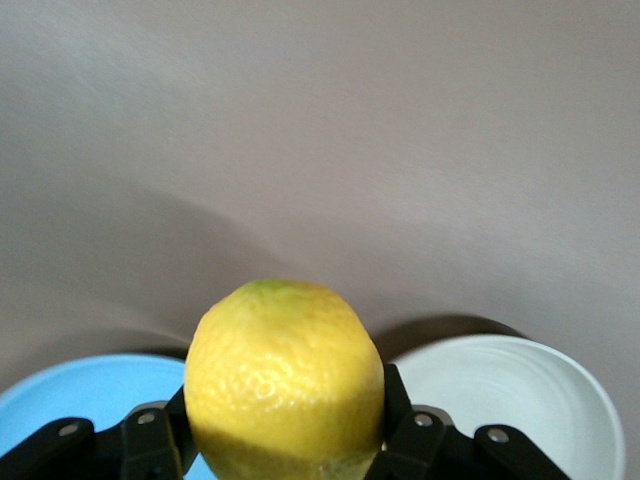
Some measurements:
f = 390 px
Operator: Checking: how far is the spot at (484, 188) from the spot at (575, 216)? (Unit: centimeters) Format: JSON
Robot: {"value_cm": 6.3}
Operator: Checking: how far is the spot at (517, 37) from the spot at (510, 224)? (Unit: centimeters) Format: JSON
Robot: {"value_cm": 10.6}
Operator: Checking: how far is the spot at (85, 369) from the spot at (592, 39)? (Unit: centimeters) Format: JSON
Robot: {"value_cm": 34.1}
Operator: Guess how far the spot at (592, 39) is from the lens. (Unit: centimeters) Format: JSON
Robot: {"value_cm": 21.9}
Operator: What is the depth value of the spot at (575, 216)? (Unit: centimeters) Format: JSON
Robot: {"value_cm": 23.8}
Operator: What's the camera depth reading for the spot at (257, 115)? (Unit: centimeters) Format: JSON
Robot: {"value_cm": 21.1}
Operator: Find the distance between the spot at (510, 224) and the camera. (Unit: centimeters) Format: JSON
Robot: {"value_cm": 23.5}
Operator: The spot at (85, 369) is how far from the camera? (Unit: centimeters) Format: JSON
Robot: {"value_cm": 21.5}
